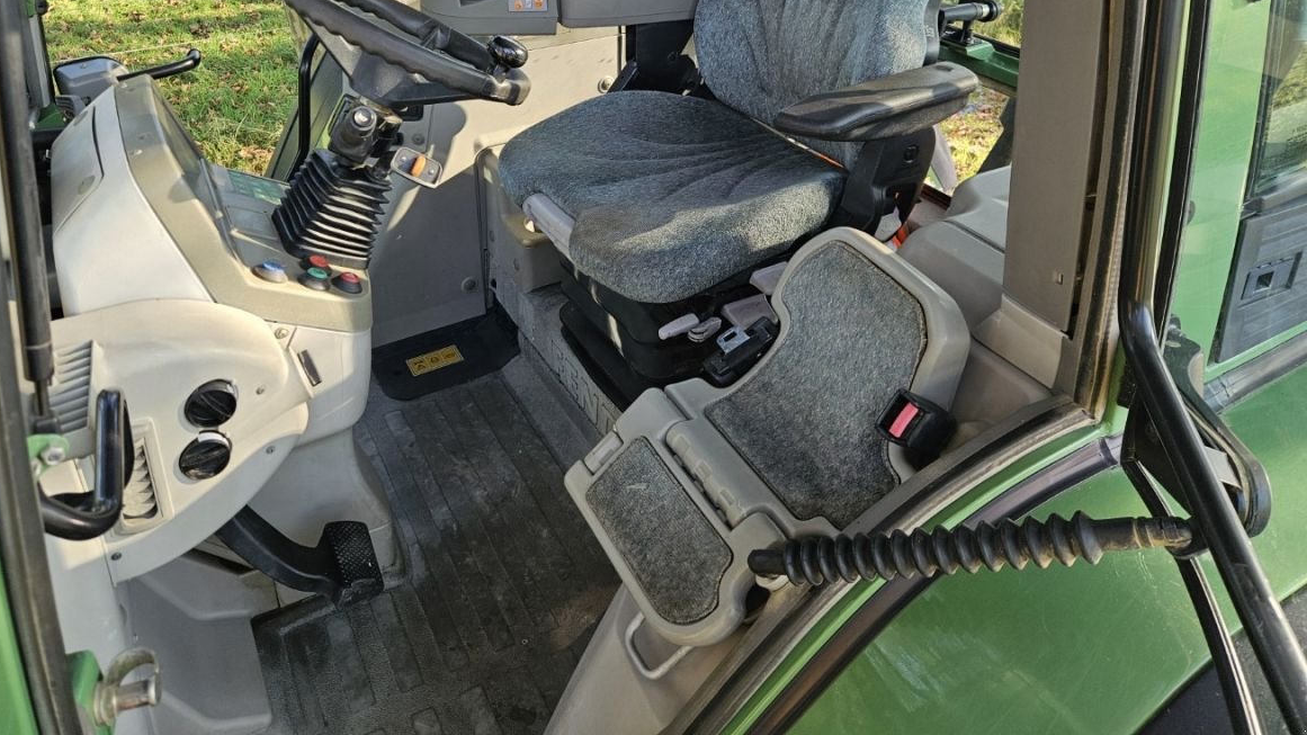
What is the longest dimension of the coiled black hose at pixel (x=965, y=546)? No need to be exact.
0.4 m
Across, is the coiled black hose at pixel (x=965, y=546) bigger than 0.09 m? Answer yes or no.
no
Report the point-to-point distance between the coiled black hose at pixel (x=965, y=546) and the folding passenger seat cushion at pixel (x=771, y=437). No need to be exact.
0.4 m
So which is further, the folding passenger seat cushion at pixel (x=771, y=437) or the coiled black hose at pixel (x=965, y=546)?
the folding passenger seat cushion
